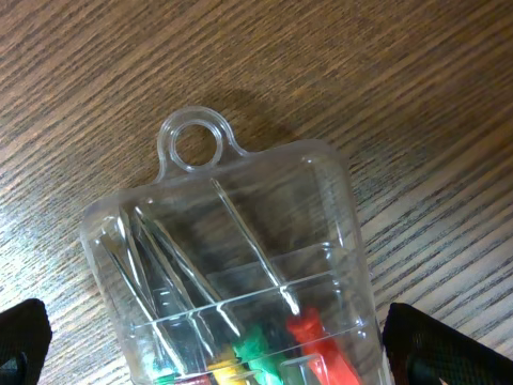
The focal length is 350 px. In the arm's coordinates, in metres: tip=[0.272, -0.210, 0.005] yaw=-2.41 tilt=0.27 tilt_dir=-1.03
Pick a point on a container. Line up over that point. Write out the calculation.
Container: at (224, 252)
Spot straight below the gripper: (215, 295)
Gap right in the image ≈ 0.004 m
Gap up in the image ≈ 0.013 m
Image right, in the arm's axes = (cos(yaw), sin(yaw)) = (cos(-2.41), sin(-2.41)) = (-0.744, -0.668)
Image up, in the arm's axes = (-sin(yaw), cos(yaw)) = (0.668, -0.744)
Move = gap right × image right + gap up × image up = 0.004 × (-0.744, -0.668) + 0.013 × (0.668, -0.744) = (0.006, -0.012) m
Goal = tip + move = (0.272, -0.210) + (0.006, -0.012) = (0.278, -0.222) m
Distance to move = √(0.006² + (-0.012)²) = 0.013 m
Lined up already (within 0.02 m)? 0.013 < 0.02, so yes
